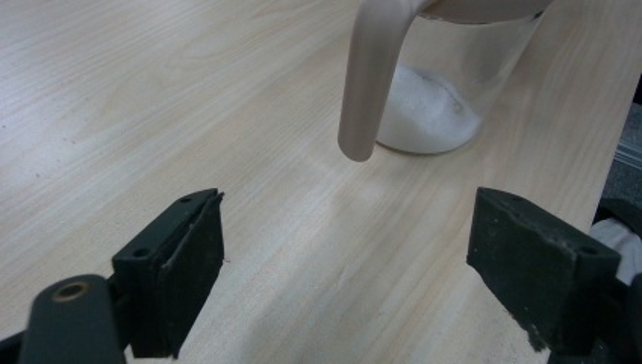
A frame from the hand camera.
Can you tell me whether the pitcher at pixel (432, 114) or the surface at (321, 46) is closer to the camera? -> pitcher at pixel (432, 114)
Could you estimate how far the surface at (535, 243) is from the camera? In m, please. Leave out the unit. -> 0.070
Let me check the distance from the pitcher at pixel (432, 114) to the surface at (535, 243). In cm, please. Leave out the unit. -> 10.6
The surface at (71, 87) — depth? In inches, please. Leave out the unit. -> 8.4
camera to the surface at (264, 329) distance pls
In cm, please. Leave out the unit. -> 13.0
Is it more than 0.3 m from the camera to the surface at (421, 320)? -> no
